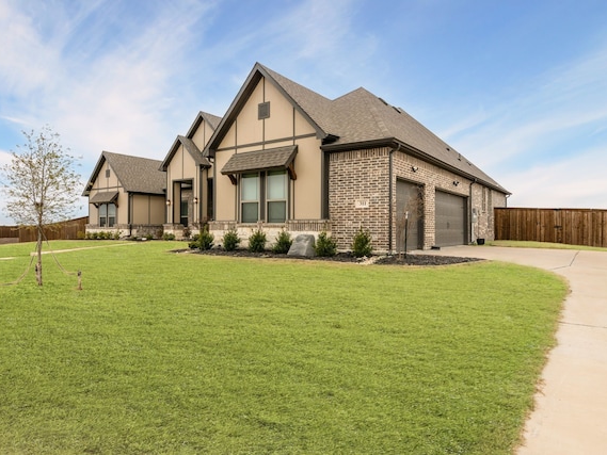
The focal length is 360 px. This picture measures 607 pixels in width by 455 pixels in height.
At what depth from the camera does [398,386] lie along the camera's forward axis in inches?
125

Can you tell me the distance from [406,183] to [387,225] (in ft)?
8.07

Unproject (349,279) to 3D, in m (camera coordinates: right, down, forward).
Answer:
(1.06, 1.20, 8.42)

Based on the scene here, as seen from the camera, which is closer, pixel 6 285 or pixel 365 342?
pixel 365 342

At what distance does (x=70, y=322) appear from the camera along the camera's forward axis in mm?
5196

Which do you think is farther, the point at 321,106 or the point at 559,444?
the point at 321,106

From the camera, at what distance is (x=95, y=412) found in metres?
2.83

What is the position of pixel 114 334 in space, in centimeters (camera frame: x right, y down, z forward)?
(-244, 138, 466)

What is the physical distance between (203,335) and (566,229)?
92.0 ft

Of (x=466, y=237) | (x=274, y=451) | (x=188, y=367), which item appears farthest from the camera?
(x=466, y=237)

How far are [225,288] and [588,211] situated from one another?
2672 cm

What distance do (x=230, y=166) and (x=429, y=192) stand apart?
8759 millimetres

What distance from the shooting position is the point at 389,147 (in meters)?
13.0

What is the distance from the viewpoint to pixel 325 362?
3.71m

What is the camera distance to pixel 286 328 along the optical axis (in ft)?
15.8

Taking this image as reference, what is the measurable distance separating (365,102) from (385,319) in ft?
44.8

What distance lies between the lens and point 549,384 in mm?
3352

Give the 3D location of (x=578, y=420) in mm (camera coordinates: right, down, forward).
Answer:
(2058, 1444, 2757)

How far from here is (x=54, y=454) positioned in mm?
2334

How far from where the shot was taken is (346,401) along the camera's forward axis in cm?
293

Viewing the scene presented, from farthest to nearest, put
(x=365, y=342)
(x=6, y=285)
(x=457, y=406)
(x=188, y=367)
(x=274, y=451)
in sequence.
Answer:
(x=6, y=285), (x=365, y=342), (x=188, y=367), (x=457, y=406), (x=274, y=451)

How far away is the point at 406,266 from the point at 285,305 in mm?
5366

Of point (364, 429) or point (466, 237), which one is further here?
point (466, 237)
